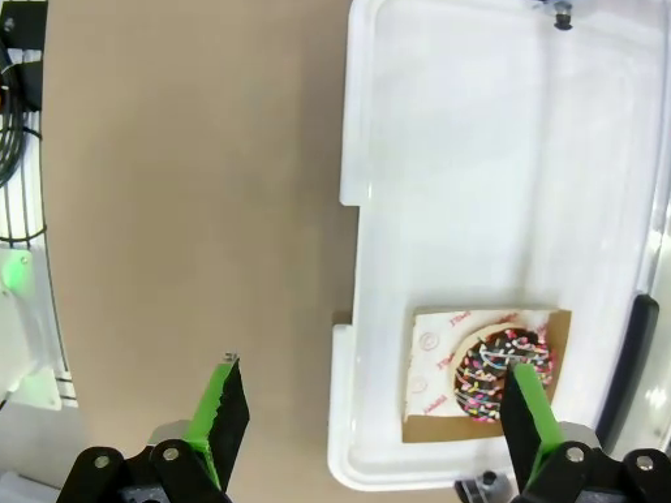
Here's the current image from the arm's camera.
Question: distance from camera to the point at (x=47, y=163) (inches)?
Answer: 13.6 inches

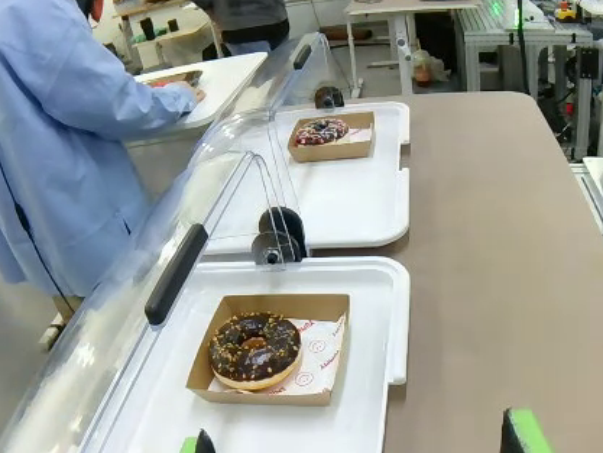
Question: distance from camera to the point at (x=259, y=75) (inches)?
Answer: 28.3 inches

